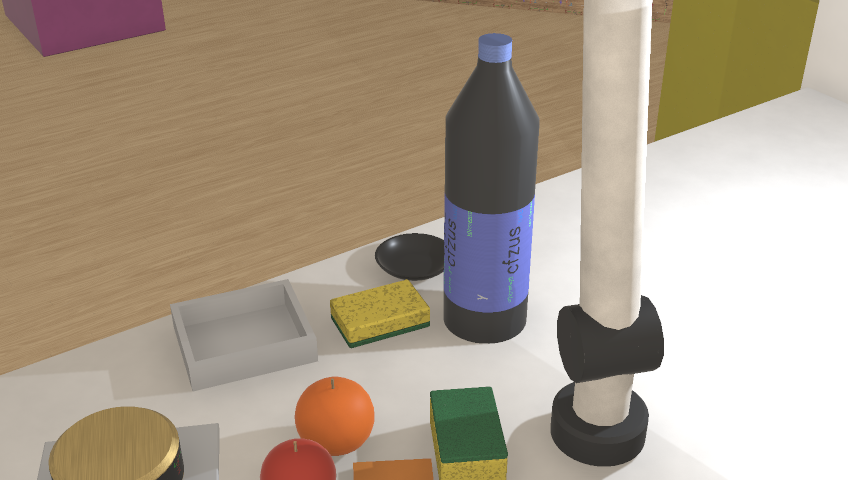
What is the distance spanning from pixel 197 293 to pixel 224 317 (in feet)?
5.024

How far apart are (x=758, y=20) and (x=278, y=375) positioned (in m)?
1.638

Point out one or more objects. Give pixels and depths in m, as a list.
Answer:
- bowl (411, 256): 1.172 m
- tray (243, 334): 1.053 m

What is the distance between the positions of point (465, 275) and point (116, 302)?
5.675ft

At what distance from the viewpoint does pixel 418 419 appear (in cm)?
95.0

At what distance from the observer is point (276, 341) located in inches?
41.07

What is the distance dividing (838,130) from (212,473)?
1086 mm

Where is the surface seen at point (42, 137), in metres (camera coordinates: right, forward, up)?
(-1.226, 3.284, 0.329)

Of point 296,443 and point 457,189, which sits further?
point 457,189

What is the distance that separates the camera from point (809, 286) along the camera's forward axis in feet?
3.700

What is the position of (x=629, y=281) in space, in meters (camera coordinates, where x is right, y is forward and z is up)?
(0.166, 0.826, -0.034)

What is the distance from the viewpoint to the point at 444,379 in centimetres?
99.8

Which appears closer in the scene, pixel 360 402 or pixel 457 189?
pixel 360 402

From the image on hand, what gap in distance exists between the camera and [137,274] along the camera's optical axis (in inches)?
103.75

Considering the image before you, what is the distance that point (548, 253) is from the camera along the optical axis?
3.884 feet

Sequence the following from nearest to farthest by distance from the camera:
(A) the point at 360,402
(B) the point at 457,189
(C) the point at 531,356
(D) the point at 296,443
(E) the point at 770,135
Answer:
(D) the point at 296,443 < (A) the point at 360,402 < (B) the point at 457,189 < (C) the point at 531,356 < (E) the point at 770,135

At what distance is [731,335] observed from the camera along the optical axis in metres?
1.055

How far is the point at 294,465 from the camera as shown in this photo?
0.825 meters
